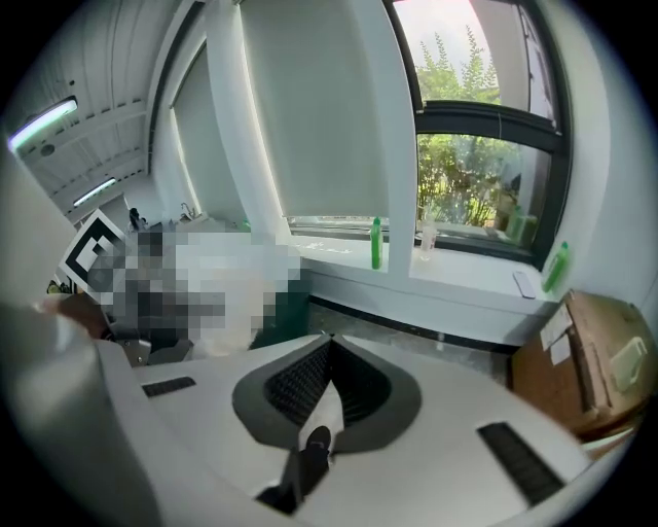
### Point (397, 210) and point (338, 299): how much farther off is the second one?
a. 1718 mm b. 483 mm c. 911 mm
b

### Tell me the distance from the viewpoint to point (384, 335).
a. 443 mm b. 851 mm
b

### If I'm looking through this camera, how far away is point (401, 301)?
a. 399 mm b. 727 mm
b

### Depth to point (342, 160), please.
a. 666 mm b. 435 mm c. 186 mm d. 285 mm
a

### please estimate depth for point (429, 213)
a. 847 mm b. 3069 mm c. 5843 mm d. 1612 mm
a

